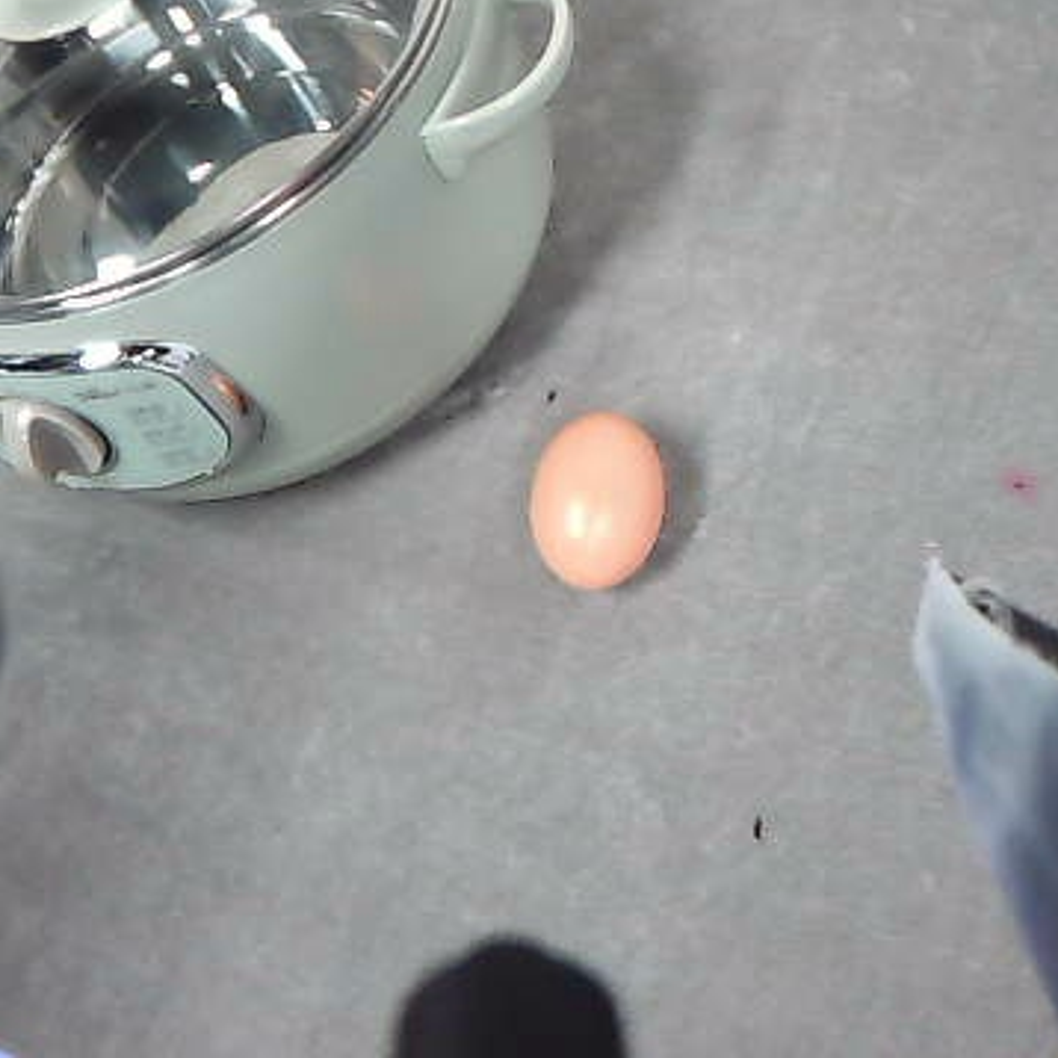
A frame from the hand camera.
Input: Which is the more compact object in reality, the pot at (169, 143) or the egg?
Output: egg
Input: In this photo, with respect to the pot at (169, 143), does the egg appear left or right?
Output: right
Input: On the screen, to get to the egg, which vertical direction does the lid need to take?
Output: down
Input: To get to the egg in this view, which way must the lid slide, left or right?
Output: right
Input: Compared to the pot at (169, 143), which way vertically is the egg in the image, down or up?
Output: down
